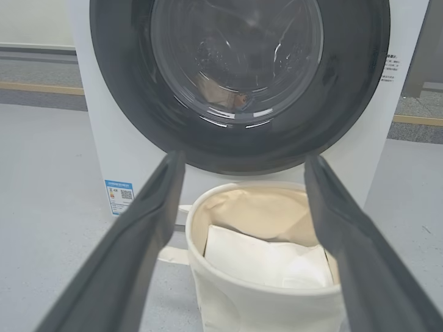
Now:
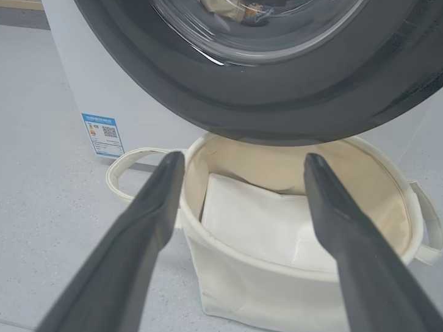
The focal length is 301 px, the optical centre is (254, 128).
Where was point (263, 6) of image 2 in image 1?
[247, 96]
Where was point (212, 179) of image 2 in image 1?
[211, 229]
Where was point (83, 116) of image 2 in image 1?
[106, 182]
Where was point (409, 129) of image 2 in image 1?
[364, 182]
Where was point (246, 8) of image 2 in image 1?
[235, 98]
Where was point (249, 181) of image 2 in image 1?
[242, 231]
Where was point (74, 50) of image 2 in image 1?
[107, 131]
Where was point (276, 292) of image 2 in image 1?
[263, 312]
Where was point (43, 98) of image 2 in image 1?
[63, 169]
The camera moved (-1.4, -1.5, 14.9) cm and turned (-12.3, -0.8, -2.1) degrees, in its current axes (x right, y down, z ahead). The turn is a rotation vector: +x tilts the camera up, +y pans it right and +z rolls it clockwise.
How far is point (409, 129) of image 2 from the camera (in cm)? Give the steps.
Same point in image 1: (364, 182)
Lens distortion: small
Corrected for the turn = (364, 182) rotated by (12.3, 0.8, 2.1) degrees = (366, 121)
Disparity in x = 366 - 409 = -43 px
Pixels from centre = 366 - 254 = 112 px
Depth = (focal length × move right - pixels from centre × move ahead) / disparity = (301 × (-1.4) - 112 × 14.9) / (-43) = (-421.4 - 1668.8) / (-43) = -2090.2 / (-43) = 48.6 cm
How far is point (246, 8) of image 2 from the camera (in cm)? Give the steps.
Same point in image 1: (235, 98)
Lens distortion: small
Corrected for the turn = (235, 98) rotated by (12.3, 0.8, 2.1) degrees = (241, 30)
Disparity in y = 30 - 8 = 22 px
Pixels from centre = 30 - 128 = -98 px
Depth = (focal length × move down - pixels from centre × move ahead) / disparity = (301 × (-1.5) - (-98) × 14.9) / 22 = (-451.5 - (-1460.2)) / 22 = 1008.7 / 22 = 45.9 cm
